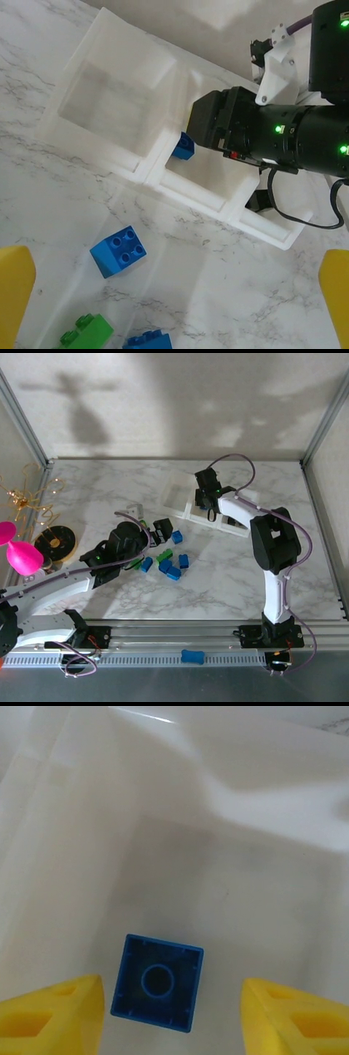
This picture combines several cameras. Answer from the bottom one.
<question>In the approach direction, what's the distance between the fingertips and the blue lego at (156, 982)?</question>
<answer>Something like 3.0 centimetres.</answer>
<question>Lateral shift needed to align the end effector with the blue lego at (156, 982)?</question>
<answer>Close to 0.6 centimetres to the left.</answer>
